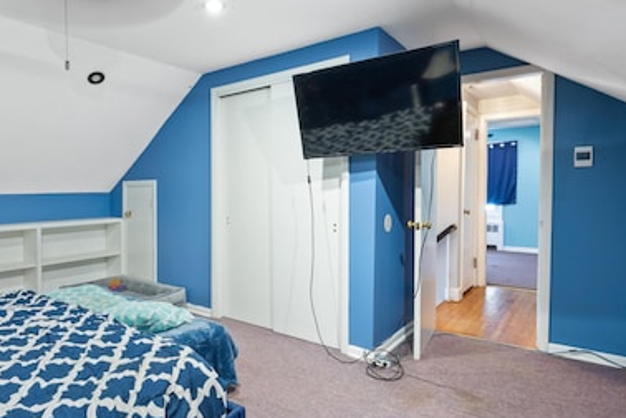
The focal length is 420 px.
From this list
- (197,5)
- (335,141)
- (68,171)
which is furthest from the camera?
(68,171)

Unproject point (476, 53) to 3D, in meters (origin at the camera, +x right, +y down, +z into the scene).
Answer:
(1.28, -1.29, 3.76)

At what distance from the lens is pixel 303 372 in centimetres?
292

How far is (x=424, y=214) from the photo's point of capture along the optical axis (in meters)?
3.55

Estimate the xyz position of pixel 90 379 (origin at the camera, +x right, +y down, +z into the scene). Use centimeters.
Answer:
(-86, 65, 147)

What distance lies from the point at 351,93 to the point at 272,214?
1.25 m

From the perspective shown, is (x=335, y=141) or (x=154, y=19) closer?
(x=154, y=19)

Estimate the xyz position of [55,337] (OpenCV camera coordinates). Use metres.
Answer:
(-1.25, 0.62, 1.82)

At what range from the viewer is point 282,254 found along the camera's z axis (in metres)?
3.60

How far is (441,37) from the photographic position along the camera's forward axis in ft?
11.4

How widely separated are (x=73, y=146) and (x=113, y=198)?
3.48 ft

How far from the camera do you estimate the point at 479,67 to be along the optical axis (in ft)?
12.3

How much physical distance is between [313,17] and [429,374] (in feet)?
8.30

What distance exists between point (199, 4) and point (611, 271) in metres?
3.38

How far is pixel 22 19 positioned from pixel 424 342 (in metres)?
3.77

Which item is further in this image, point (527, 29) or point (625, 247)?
point (625, 247)

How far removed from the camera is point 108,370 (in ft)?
5.06

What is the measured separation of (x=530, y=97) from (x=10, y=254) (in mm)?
6221

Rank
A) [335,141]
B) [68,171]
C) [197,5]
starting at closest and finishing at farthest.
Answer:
[197,5], [335,141], [68,171]

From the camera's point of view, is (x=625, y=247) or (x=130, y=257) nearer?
(x=625, y=247)

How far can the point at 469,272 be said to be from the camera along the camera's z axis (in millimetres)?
5541

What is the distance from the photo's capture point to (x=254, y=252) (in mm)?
3758

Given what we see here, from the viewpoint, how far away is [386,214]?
3.35 meters
